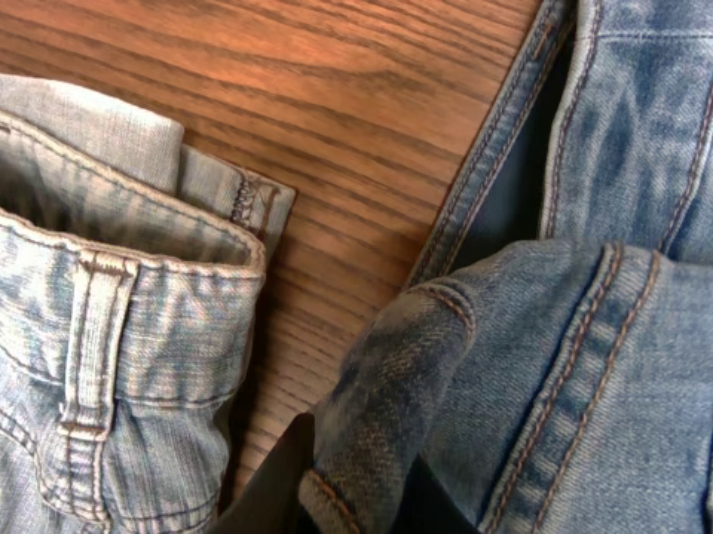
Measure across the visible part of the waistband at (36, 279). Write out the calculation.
Actual span ≈ 5.8 cm
Opposite edges: (3, 348), (95, 162)
Span in the image = √((95 − 3)² + (348 − 162)²) = 208 px
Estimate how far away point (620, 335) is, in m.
0.127
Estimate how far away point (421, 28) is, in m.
0.148
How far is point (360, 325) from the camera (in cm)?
15.9
